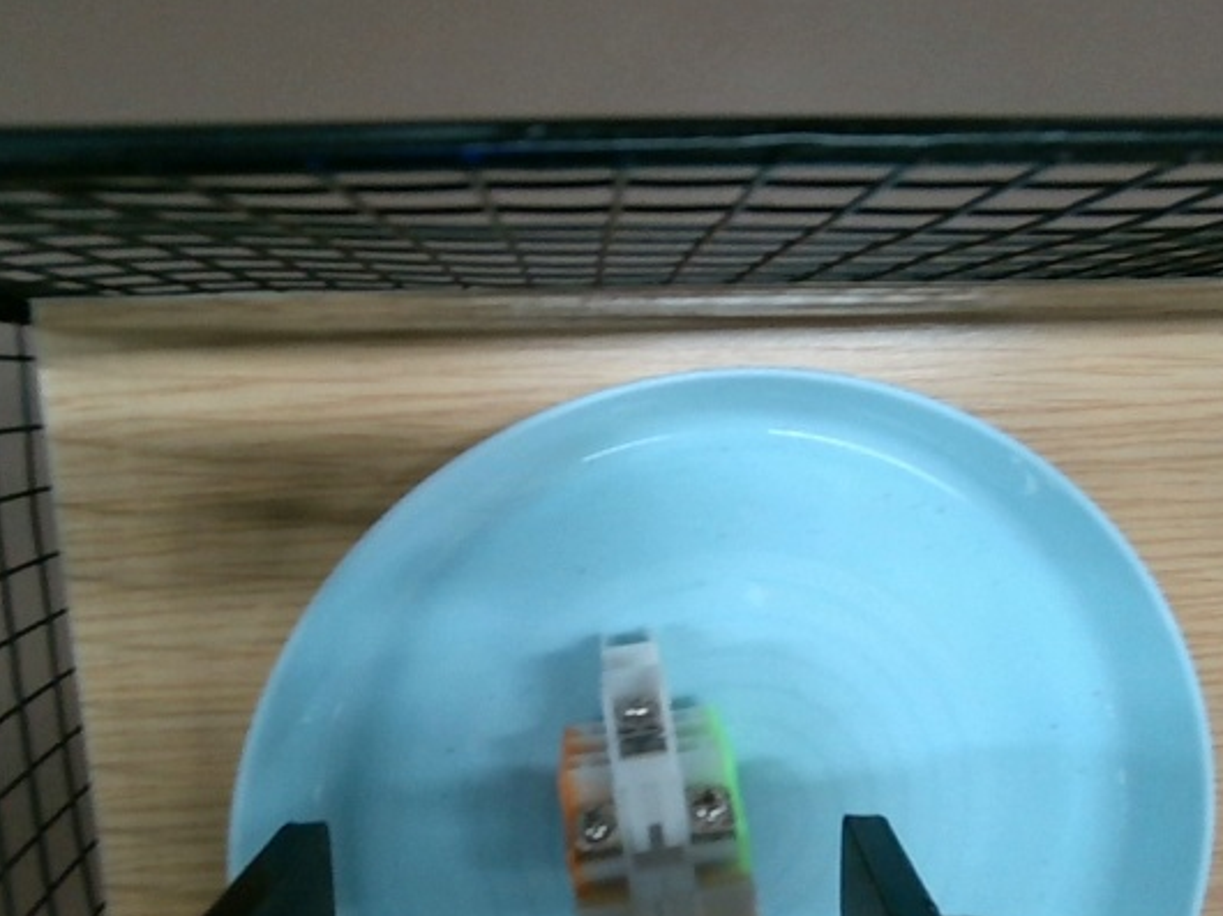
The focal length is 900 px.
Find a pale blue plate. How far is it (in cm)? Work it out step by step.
Location: (924, 633)
Endpoints: (259, 709), (1201, 709)
Apparent size = 1201 − 259 = 942 px
True size ≈ 18.0 cm
Depth = focal length × true size / apparent size = 900 × 18.0 / 942 = 17.2 cm
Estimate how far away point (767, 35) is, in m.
0.210
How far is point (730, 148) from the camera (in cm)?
7.7
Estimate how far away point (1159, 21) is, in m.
0.213
